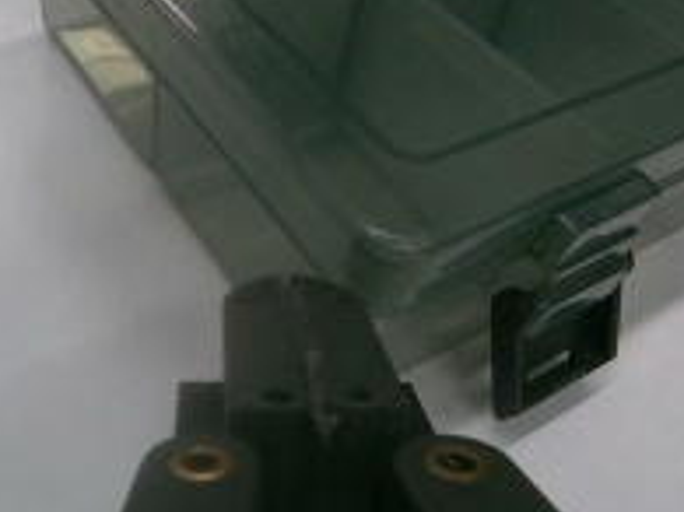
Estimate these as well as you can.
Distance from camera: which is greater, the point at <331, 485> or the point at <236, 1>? Between the point at <331, 485> and the point at <236, 1>, the more distant from the lens is the point at <236, 1>.
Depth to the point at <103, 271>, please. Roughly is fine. The picture puts the point at <103, 271> at a depth of 143 mm.
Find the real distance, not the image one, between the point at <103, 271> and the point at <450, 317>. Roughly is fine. The straight-line distance between the point at <103, 271> and the point at <450, 317> is 65 mm.
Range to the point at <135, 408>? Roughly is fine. Along the camera's viewing axis, the point at <135, 408> is 126 mm out.
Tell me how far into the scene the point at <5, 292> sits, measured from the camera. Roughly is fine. From the viewpoint of this photo, the point at <5, 292> is 135 mm away.
